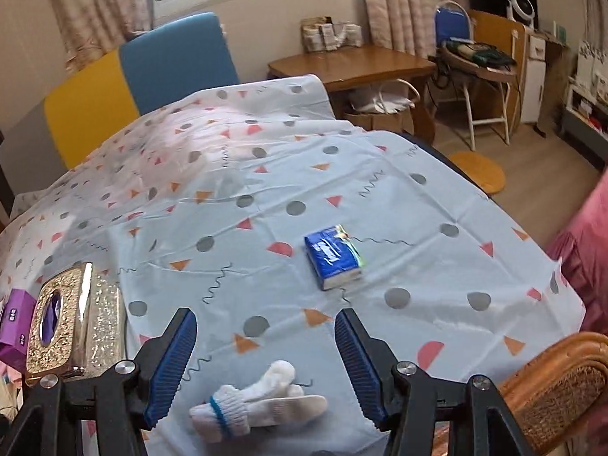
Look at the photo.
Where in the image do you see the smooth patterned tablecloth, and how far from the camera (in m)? (429, 212), 0.351 m
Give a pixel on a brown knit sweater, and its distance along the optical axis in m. I can't spot any brown knit sweater.
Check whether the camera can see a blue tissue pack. yes
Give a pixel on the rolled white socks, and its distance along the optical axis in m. (258, 403), 0.222 m
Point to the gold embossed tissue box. (75, 329)
